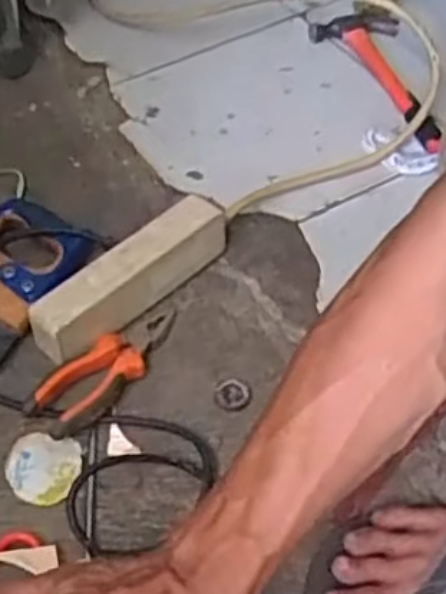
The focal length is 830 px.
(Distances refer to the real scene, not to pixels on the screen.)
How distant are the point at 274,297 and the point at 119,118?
0.29 meters

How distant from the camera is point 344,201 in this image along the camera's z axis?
83.8cm

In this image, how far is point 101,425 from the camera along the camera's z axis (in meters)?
0.67

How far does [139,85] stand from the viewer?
0.95 metres

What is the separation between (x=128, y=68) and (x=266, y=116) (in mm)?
178

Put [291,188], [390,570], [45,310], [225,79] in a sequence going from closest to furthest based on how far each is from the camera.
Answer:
[390,570] → [45,310] → [291,188] → [225,79]

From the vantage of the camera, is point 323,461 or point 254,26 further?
point 254,26

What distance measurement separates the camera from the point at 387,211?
833mm

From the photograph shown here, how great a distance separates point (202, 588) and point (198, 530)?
31 mm

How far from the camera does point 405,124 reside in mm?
888

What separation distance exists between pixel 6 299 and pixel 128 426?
0.531 ft

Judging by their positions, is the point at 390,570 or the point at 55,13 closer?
the point at 390,570

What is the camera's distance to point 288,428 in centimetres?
43.9

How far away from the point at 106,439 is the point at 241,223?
25.8 centimetres

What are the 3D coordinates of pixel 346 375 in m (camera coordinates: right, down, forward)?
(0.062, 0.039, 0.434)

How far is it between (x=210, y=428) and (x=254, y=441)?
0.24 m

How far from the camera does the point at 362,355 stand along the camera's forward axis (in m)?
0.43

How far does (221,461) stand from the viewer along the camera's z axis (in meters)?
0.67

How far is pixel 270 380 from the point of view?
71.6 cm

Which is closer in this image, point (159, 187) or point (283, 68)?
point (159, 187)

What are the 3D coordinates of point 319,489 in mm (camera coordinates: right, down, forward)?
(48, 97, 431)

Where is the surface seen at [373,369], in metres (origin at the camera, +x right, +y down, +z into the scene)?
(0.074, 0.036, 0.430)

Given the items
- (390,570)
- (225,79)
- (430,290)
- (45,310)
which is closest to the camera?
(430,290)
